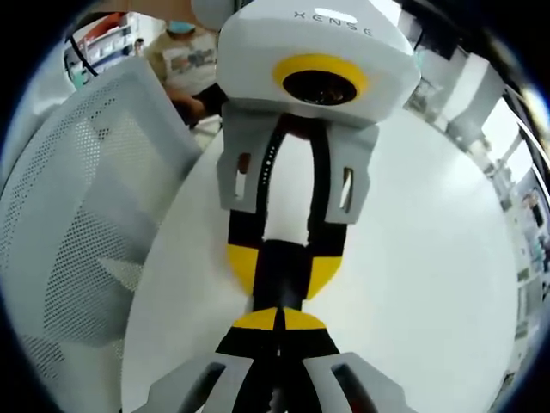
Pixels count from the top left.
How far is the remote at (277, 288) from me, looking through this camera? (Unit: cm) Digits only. 13.0
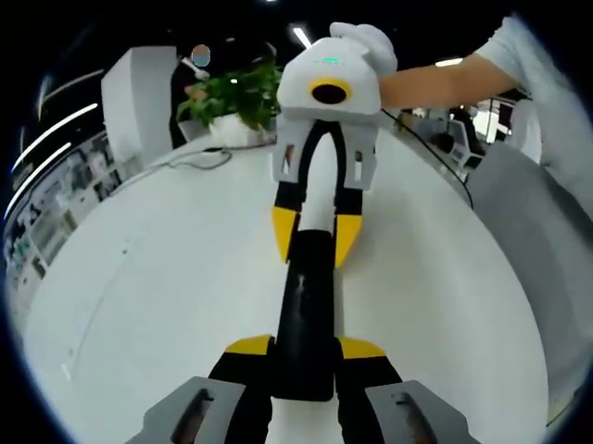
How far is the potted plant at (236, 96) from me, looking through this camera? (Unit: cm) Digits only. 41.8
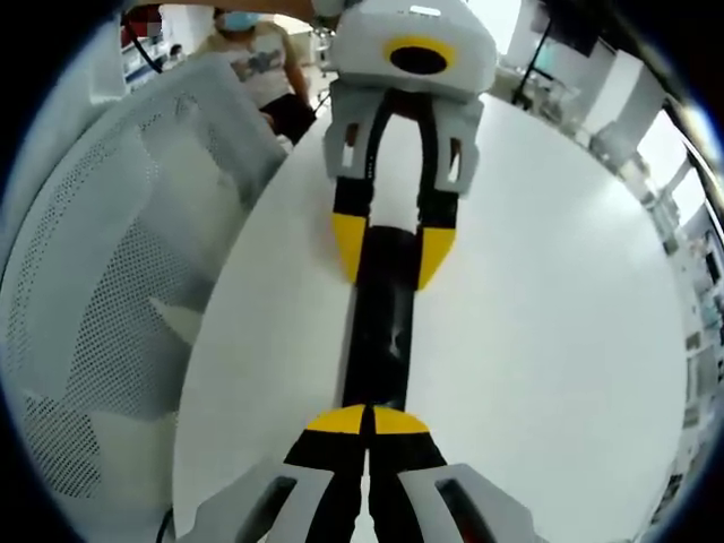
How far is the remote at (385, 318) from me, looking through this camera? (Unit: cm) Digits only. 14.6
